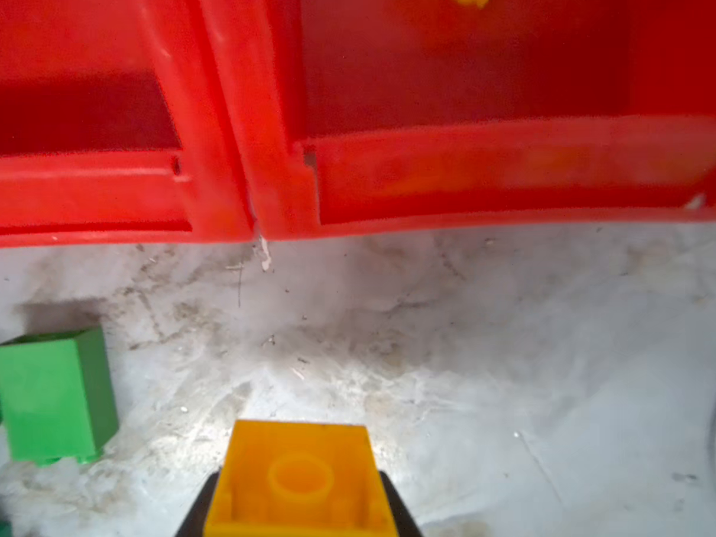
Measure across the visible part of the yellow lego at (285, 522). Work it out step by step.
Physical size ≈ 3.0 cm
Edges: (206, 522), (394, 522)
Size in pixels = 394 - 206 = 188 px
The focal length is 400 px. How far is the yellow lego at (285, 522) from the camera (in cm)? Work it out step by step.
Depth = focal length * physical size / size in pixels = 400 * 3.0 / 188 = 6.4 cm
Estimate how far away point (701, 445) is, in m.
0.129
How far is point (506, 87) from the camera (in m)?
0.120
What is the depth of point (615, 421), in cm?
13.1
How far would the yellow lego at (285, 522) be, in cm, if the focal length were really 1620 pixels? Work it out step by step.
Depth = focal length * physical size / size in pixels = 1620 * 3.0 / 188 = 25.9 cm
